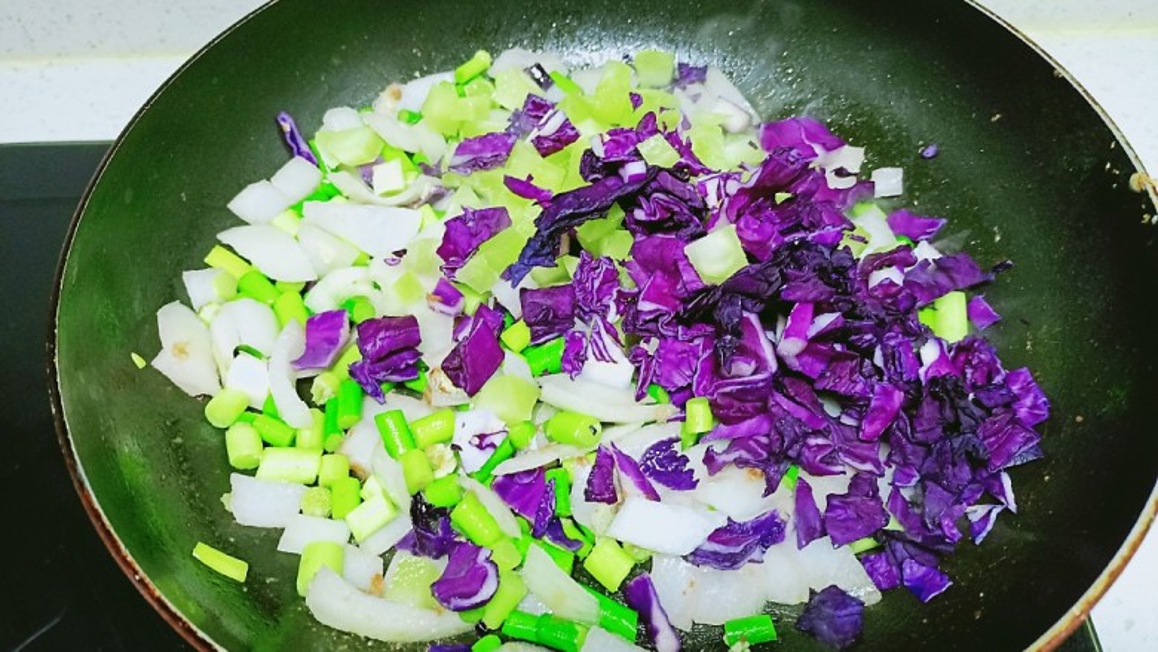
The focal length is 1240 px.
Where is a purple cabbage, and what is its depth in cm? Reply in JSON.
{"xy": [738, 542], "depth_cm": 34.1}
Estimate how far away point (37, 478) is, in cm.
36.2
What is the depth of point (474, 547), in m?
0.341
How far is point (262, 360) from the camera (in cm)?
37.0
